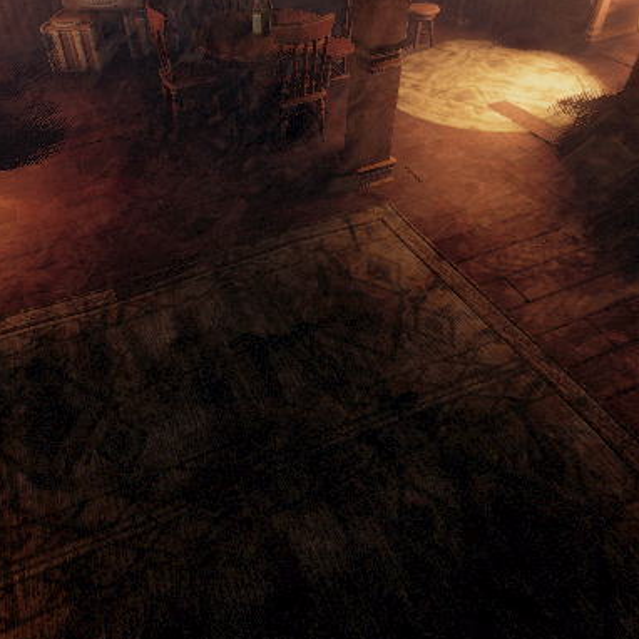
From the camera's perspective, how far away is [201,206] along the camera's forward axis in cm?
440

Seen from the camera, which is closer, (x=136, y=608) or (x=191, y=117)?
(x=136, y=608)

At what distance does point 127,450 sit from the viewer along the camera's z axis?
291cm

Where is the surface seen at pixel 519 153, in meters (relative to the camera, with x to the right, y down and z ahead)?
(1.80, -1.56, 5.06)

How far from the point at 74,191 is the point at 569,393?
408 cm

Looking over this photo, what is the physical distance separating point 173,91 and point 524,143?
341cm

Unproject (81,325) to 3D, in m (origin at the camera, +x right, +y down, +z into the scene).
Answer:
(-1.61, 0.04, 3.45)

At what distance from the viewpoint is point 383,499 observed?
9.37ft

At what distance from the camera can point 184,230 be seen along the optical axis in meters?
4.19

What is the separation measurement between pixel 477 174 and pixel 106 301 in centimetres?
332

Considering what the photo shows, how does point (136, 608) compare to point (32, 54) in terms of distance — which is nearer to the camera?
point (136, 608)

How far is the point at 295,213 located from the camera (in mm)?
4379

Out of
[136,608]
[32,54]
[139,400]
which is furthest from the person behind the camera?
[32,54]

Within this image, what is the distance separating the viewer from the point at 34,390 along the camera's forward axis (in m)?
3.10

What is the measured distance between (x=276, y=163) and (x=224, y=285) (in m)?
1.67

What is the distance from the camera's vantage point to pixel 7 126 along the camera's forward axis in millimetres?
5264

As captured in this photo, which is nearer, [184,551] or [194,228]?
[184,551]

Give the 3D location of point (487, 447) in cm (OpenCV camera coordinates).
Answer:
(83, 62, 307)

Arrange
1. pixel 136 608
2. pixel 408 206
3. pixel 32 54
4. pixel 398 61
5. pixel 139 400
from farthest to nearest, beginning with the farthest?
1. pixel 32 54
2. pixel 408 206
3. pixel 398 61
4. pixel 139 400
5. pixel 136 608

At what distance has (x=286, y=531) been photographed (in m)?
2.72

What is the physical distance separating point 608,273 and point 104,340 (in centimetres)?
346

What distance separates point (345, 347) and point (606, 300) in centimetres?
179

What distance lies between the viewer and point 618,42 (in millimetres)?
6577
